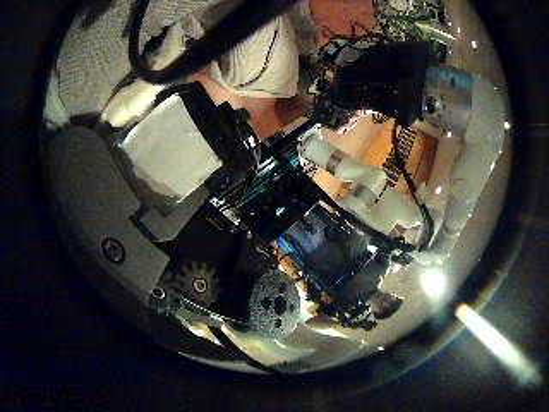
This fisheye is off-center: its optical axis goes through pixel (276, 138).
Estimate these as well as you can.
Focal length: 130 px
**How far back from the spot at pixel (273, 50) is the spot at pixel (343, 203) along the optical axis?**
12.8 cm

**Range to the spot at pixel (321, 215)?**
75.8 cm

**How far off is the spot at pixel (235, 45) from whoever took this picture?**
16.9 cm

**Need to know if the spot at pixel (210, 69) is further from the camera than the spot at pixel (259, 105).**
nope

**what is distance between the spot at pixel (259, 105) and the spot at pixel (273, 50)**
11.4 cm

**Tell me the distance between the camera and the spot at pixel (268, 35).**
18.7 cm

